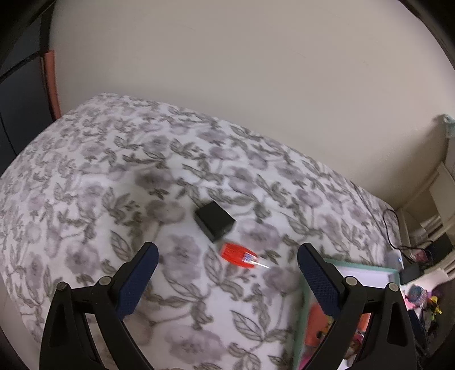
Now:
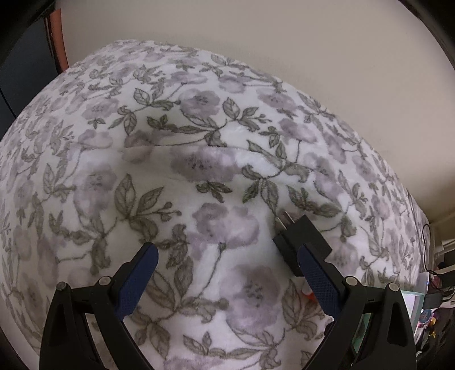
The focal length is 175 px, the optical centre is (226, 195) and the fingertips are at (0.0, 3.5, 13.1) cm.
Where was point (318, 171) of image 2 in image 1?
[234, 177]
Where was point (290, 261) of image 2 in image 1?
[207, 233]
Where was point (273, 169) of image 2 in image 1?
[196, 178]
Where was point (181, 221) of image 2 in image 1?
[138, 210]
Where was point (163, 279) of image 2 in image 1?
[125, 242]
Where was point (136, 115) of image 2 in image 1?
[116, 154]
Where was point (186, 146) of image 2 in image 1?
[144, 170]
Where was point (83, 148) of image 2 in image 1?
[82, 173]
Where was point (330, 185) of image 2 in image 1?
[243, 185]
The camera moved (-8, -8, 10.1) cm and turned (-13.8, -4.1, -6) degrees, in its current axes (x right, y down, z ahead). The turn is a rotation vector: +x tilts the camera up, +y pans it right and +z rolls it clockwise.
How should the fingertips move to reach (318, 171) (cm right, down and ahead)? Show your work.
In image 1: (234, 177)
Lens distortion: too large to triangulate
Depth ≈ 21.1 cm
Right of the camera ≈ 12.4 cm
Down from the camera ≈ -3.2 cm
Offset = (right, down, depth) - fingertips = (12.4, -3.2, 21.1) - (0.0, 3.5, 13.1) = (12.4, -6.7, 8.0) cm
If I closed now, would that point be between the fingertips? no
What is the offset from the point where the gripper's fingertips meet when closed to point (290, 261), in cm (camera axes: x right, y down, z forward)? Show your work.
In image 1: (207, 233)
Lens distortion: too large to triangulate
Depth ≈ 16.1 cm
Right of the camera ≈ 6.5 cm
Down from the camera ≈ 6.7 cm
Offset = (right, down, depth) - fingertips = (6.5, 6.7, 16.1) - (0.0, 3.5, 13.1) = (6.5, 3.2, 3.0) cm
If I closed now, would that point be between the fingertips? no
